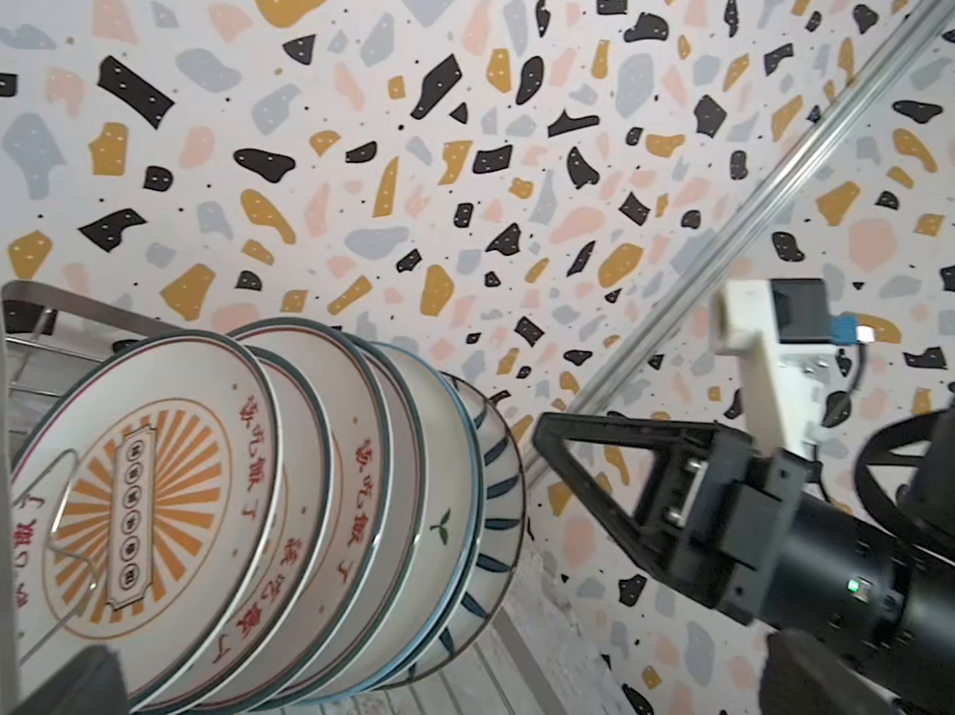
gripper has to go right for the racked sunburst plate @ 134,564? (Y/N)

N.

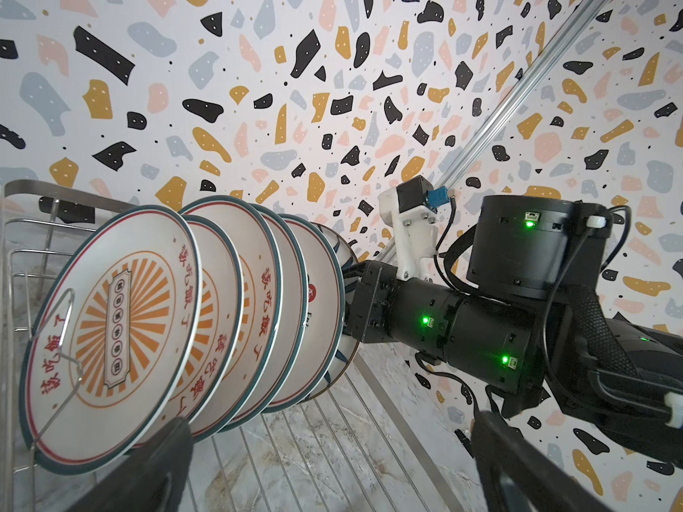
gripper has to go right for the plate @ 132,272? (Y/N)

N.

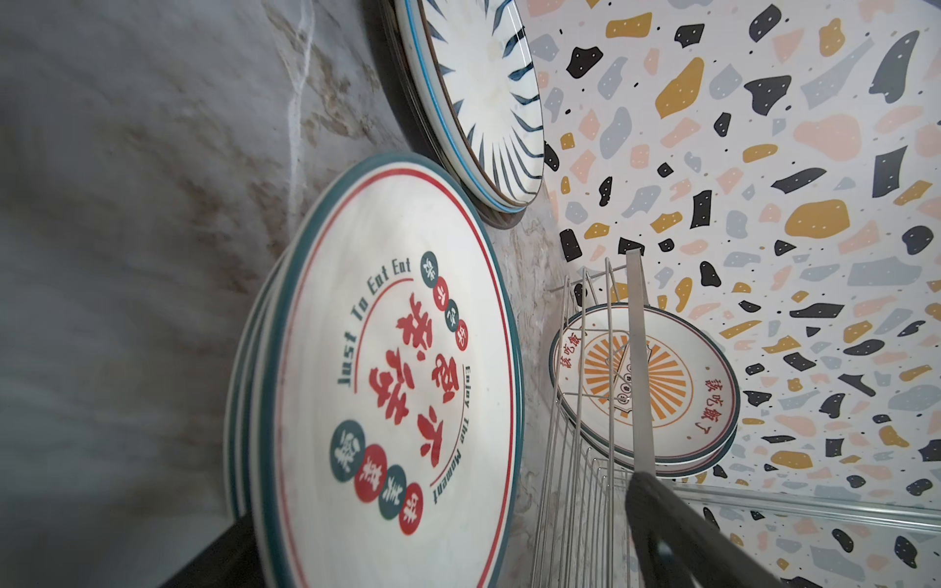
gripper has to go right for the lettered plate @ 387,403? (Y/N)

N.

